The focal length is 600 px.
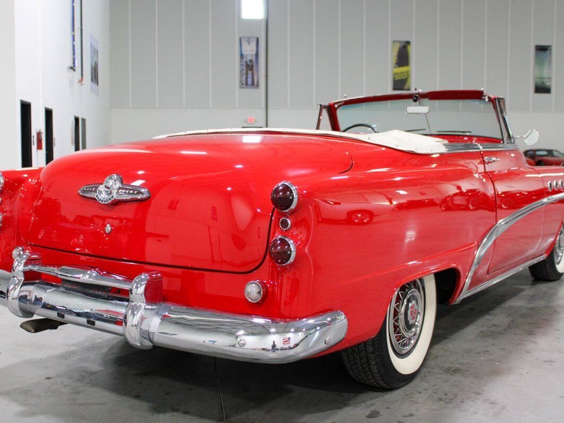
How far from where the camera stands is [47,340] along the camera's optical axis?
10.5ft

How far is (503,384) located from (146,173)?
5.70 ft

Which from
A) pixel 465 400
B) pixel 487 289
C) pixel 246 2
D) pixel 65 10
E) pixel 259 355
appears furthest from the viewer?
pixel 246 2

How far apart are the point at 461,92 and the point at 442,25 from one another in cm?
1822

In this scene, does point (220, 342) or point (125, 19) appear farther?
point (125, 19)

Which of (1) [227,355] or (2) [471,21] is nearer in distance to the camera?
(1) [227,355]

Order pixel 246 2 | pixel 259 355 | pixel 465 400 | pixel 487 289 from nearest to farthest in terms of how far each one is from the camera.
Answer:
pixel 259 355, pixel 465 400, pixel 487 289, pixel 246 2

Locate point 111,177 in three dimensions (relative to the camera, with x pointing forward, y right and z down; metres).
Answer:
(2.28, -0.65, -0.13)

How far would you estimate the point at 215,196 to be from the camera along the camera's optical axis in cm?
208

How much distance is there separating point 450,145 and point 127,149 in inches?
64.5

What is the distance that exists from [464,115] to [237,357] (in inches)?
107

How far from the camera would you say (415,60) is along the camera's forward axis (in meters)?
20.8

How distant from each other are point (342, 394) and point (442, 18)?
20403 millimetres

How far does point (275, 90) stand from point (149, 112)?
440cm

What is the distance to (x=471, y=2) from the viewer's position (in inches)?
820

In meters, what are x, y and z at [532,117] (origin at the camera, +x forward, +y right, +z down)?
(21.42, 8.87, -3.33)

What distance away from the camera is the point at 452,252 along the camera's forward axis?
2.67 meters

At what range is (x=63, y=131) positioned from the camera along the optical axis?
45.9 ft

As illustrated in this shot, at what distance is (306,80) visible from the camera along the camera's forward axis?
20525 millimetres

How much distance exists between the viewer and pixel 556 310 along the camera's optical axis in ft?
12.6

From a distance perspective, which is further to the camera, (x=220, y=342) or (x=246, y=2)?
(x=246, y=2)

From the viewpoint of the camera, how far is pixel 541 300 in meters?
4.10

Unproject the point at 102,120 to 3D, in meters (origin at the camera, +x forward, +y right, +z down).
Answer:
(19.15, -5.73, -2.90)
